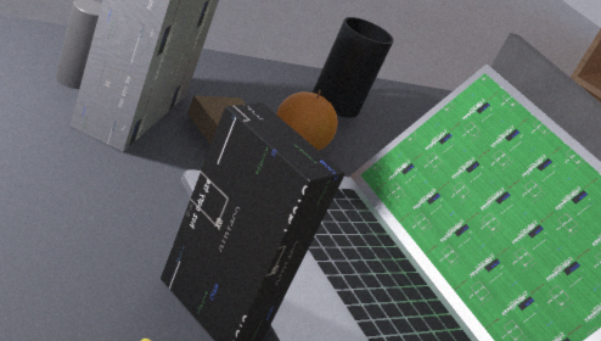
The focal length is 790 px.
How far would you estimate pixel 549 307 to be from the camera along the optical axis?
70.9 centimetres

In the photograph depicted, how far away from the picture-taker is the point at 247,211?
565 millimetres

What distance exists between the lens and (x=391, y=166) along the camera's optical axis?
0.871m

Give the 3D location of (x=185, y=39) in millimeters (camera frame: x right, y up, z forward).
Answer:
(-118, 134, 812)

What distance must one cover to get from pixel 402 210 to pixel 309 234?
284 millimetres

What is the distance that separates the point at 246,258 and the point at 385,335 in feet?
0.563

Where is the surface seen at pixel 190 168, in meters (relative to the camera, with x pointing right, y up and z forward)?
(-0.112, 0.002, 0.803)

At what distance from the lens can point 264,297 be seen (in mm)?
583

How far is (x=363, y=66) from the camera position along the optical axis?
1009 mm

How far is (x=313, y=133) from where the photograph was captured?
88.2cm

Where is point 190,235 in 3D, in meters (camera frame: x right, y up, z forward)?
(-0.086, -0.051, 0.612)

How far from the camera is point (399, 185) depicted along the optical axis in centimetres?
85.2

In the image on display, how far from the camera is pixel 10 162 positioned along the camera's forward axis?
0.698 metres

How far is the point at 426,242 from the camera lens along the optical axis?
0.802 m
